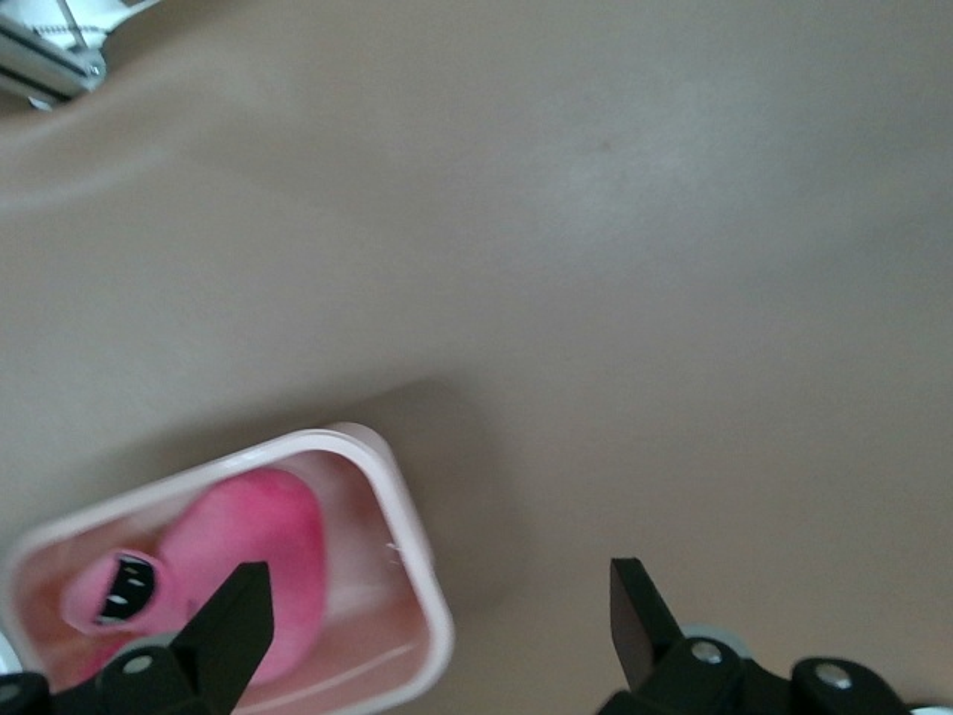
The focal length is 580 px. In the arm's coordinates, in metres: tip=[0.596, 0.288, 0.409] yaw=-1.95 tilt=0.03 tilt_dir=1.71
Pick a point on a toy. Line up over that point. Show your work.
Toy: at (259, 514)
Where the gripper would land: (475, 366)
Gap right in the image ≈ -0.177 m
Gap up in the image ≈ -0.107 m
Image right, in the arm's axes = (cos(yaw), sin(yaw)) = (cos(-1.95), sin(-1.95)) = (-0.370, -0.929)
Image up, in the arm's axes = (-sin(yaw), cos(yaw)) = (0.929, -0.370)
Move = gap right × image right + gap up × image up = -0.177 × (-0.370, -0.929) + (-0.107) × (0.929, -0.370) = (-0.034, 0.204) m
New position = tip + move = (0.596, 0.288) + (-0.034, 0.204) = (0.562, 0.492) m
Length of the move = √((-0.034)² + 0.204²) = 0.207 m
Lined up before moving (within 0.02 m)? 0.207 ≥ 0.02, so no
